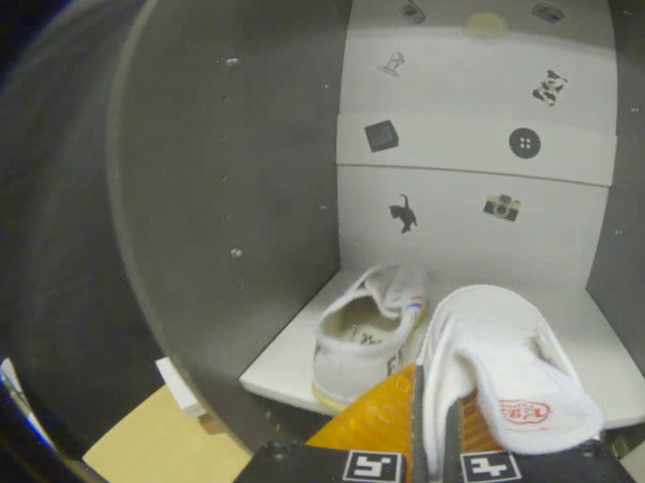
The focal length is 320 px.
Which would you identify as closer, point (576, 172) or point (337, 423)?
point (337, 423)

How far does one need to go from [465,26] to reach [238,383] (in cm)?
48.5

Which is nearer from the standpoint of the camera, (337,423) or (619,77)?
(337,423)

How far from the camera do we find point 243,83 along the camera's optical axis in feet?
0.73

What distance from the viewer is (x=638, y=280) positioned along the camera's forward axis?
0.609ft

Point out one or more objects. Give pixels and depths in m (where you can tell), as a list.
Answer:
- small white block (181, 385)
- cabinet door (40, 208)
- white canvas shoe (510, 360)
- white back panel (477, 138): 0.311 m
- shoe cabinet (220, 178): 0.231 m

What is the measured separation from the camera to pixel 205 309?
0.23 meters

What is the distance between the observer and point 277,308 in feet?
1.01

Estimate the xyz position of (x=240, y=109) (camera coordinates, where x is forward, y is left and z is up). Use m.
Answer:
(0.231, 0.072, 0.116)

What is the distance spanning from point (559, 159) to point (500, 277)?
18.4 cm

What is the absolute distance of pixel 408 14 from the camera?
0.29 metres

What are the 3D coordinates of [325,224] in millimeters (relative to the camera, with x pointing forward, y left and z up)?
(386, -4, 23)

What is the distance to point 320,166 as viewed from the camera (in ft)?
1.17

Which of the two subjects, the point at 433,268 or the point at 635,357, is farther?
the point at 433,268

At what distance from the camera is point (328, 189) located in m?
0.38

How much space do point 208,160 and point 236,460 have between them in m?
0.52

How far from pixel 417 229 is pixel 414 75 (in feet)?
0.71

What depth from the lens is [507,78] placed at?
272 mm
